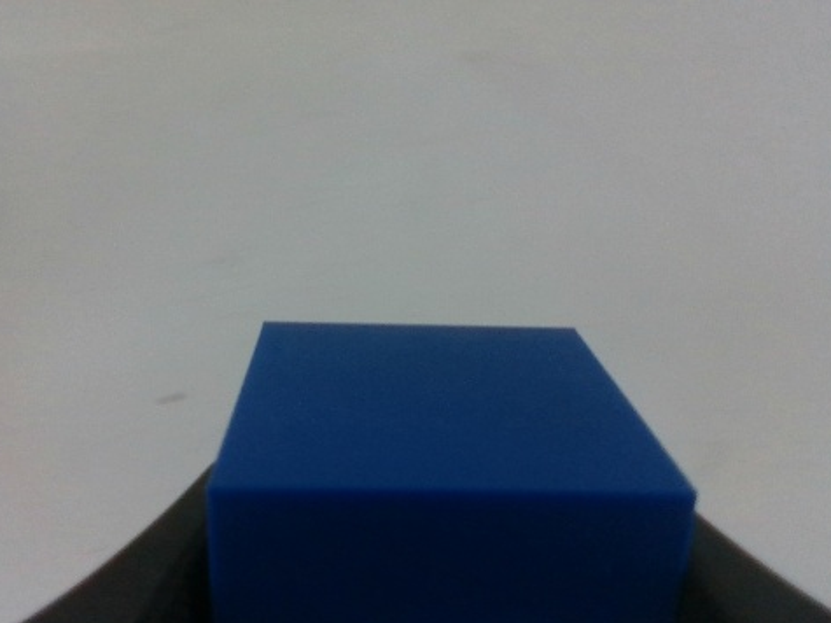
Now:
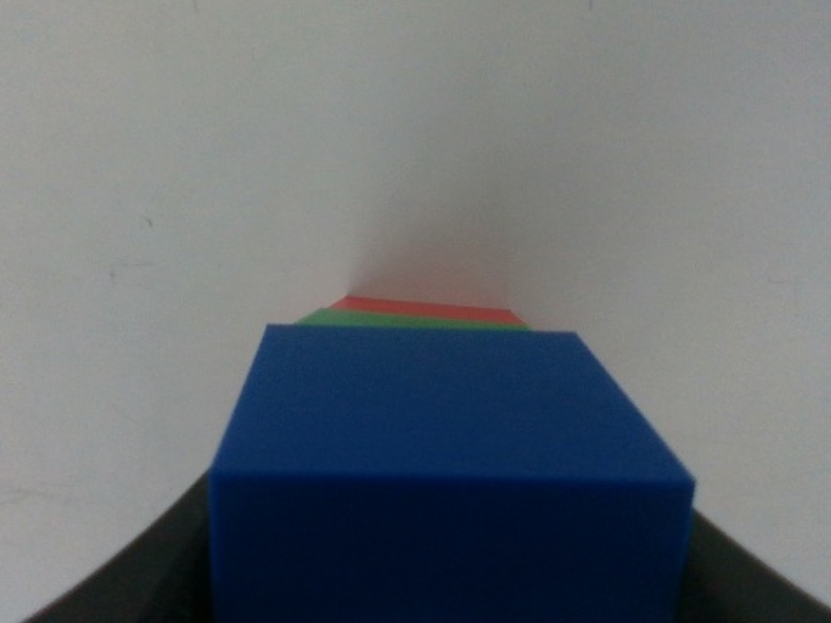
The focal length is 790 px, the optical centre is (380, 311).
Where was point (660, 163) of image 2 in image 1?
[61, 184]
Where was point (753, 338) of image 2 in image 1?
[141, 308]
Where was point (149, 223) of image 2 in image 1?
out of view
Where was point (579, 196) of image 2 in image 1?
[4, 212]
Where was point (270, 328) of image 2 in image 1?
moved
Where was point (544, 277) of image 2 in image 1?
out of view
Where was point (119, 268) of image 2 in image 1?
out of view
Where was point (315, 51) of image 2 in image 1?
out of view
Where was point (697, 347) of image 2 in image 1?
[100, 318]
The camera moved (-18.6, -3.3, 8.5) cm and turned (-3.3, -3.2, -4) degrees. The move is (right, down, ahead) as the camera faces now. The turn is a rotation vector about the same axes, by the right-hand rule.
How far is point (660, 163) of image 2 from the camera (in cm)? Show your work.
Match in image 1: (61, 184)
Lens distortion: small
With the camera's turn undone = (61, 184) rotated by (3.3, 3.2, 4) degrees = (119, 120)
Shift in x = 119 - 660 = -541 px
Pixels from centre = 119 - 380 = -261 px
Depth = (focal length × move right - pixels from centre × move ahead) / shift = (790 × (-18.6) - (-261) × 8.5) / (-541) = (-14694 - (-2218.5)) / (-541) = -12475.5 / (-541) = 23.1 cm
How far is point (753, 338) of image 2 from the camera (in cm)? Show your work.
Match in image 1: (141, 308)
Lens distortion: small
With the camera's turn undone = (141, 308) rotated by (3.3, 3.2, 4) degrees = (190, 248)
Shift in x = 190 - 753 = -563 px
Pixels from centre = 190 - 380 = -190 px
Depth = (focal length × move right - pixels from centre × move ahead) / shift = (790 × (-18.6) - (-190) × 8.5) / (-563) = (-14694 - (-1615)) / (-563) = -13079 / (-563) = 23.2 cm
